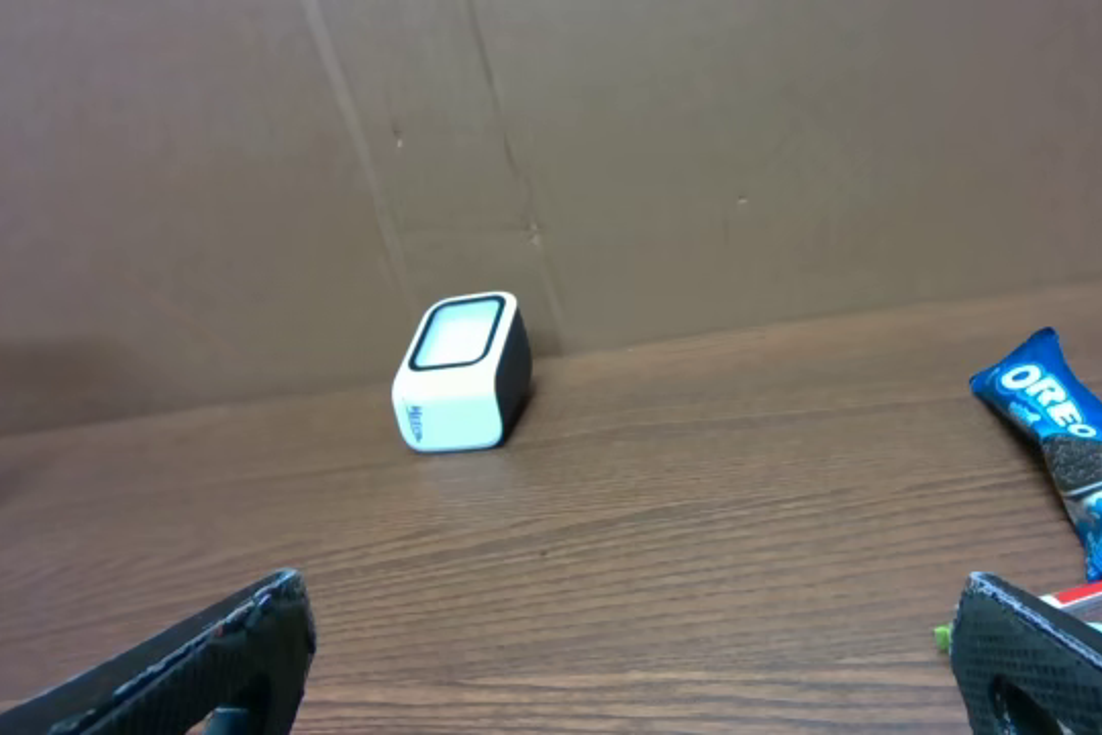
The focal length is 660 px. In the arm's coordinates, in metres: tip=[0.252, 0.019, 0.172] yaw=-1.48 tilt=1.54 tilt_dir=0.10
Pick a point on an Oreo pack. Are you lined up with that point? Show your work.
Oreo pack: at (1084, 460)
Going straight down, the gripper lands: below the image
Gap right in the image ≈ 0.195 m
Gap up in the image ≈ 0.201 m
Image right, in the arm's axes = (cos(yaw), sin(yaw)) = (cos(-1.48), sin(-1.48)) = (0.091, -0.996)
Image up, in the arm's axes = (-sin(yaw), cos(yaw)) = (0.996, 0.091)
Move = gap right × image right + gap up × image up = 0.195 × (0.091, -0.996) + 0.201 × (0.996, 0.091) = (0.218, -0.176) m
New position = tip + move = (0.252, 0.019) + (0.218, -0.176) = (0.470, -0.157) m
Distance to move = √(0.218² + (-0.176)²) = 0.280 m
Lined up (within 0.02 m)? 0.280 ≥ 0.02, so no
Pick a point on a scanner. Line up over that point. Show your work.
Scanner: at (464, 374)
Going straight down, the gripper lands: below the image
Gap right in the image ≈ -0.163 m
Gap up in the image ≈ 0.391 m
Image right, in the arm's axes = (cos(yaw), sin(yaw)) = (cos(-1.48), sin(-1.48)) = (0.091, -0.996)
Image up, in the arm's axes = (-sin(yaw), cos(yaw)) = (0.996, 0.091)
Move = gap right × image right + gap up × image up = -0.163 × (0.091, -0.996) + 0.391 × (0.996, 0.091) = (0.375, 0.198) m
New position = tip + move = (0.252, 0.019) + (0.375, 0.198) = (0.627, 0.217) m
Distance to move = √(0.375² + 0.198²) = 0.424 m
Lined up before moving (within 0.02 m)? 0.424 ≥ 0.02, so no
